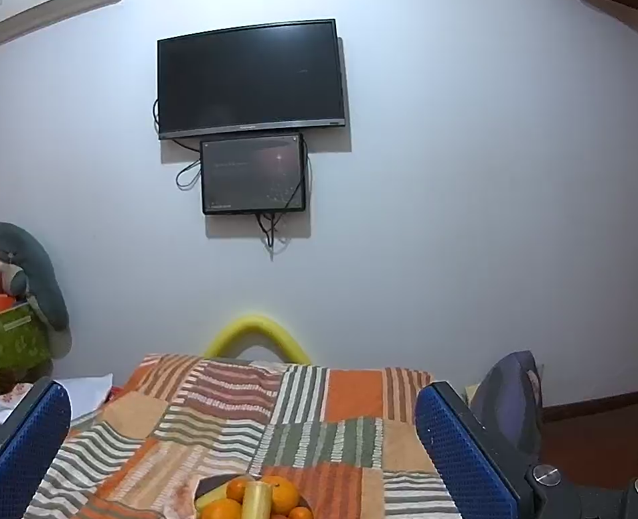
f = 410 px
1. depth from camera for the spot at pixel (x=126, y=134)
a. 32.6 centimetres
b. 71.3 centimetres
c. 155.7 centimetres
c.
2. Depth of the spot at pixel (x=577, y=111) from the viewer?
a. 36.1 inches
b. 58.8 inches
b.
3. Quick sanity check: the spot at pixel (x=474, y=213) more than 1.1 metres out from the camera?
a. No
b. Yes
b.
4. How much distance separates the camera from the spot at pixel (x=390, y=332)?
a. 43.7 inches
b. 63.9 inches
b.
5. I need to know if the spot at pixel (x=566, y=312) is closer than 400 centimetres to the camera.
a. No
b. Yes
b.
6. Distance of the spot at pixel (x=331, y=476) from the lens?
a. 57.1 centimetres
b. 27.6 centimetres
a.
